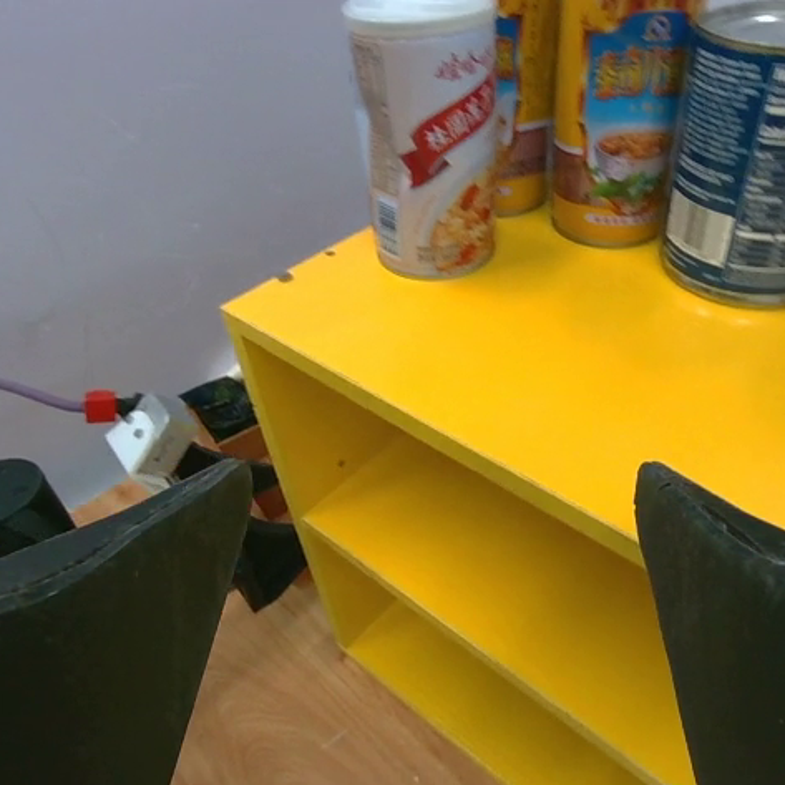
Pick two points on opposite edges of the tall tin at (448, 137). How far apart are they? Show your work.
Physical span ≈ 5.9 cm
Edges: (369, 140), (496, 136)
Span in pixels = sqrt((496 - 369)^2 + (140 - 136)^2) = 127 px
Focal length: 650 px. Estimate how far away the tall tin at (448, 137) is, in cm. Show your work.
Depth = focal length * physical span / span in pixels = 650 * 5.9 / 127 = 30.2 cm
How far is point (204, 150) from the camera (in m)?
0.670
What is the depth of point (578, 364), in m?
0.278
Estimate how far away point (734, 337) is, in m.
0.289
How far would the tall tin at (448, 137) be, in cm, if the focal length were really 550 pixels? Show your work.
Depth = focal length * physical span / span in pixels = 550 * 5.9 / 127 = 25.6 cm
